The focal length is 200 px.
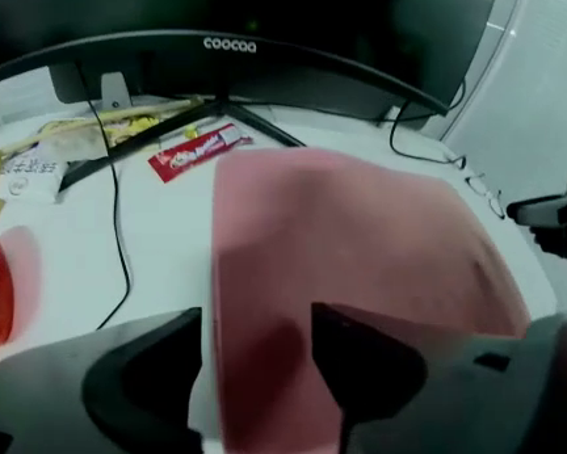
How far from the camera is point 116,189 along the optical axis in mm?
138

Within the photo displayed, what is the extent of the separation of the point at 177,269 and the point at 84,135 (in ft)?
0.690

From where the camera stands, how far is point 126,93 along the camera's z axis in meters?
0.200

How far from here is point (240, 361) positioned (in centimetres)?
10.7

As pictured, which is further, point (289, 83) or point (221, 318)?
point (289, 83)

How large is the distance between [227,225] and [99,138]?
186mm

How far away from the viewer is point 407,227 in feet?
0.730

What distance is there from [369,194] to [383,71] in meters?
0.141

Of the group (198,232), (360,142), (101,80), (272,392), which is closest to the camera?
(272,392)

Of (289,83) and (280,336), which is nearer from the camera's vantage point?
(280,336)

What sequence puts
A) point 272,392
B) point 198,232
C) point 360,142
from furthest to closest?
point 360,142 → point 198,232 → point 272,392

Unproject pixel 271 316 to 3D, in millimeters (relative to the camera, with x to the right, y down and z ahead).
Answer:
(-7, 60, 127)

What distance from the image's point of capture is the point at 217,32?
110 millimetres

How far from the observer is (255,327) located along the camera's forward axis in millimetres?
120

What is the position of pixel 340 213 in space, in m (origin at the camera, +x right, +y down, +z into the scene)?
(0.058, -0.014, 0.200)

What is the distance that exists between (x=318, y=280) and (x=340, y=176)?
139 mm

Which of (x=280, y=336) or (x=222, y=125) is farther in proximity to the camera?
(x=222, y=125)

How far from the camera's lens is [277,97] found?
28.8 centimetres

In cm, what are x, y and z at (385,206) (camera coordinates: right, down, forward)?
(12.3, -2.3, 23.0)

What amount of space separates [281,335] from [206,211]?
0.111 m

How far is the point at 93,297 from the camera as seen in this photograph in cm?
9.3

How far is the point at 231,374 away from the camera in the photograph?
0.331 ft

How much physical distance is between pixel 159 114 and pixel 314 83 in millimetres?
233
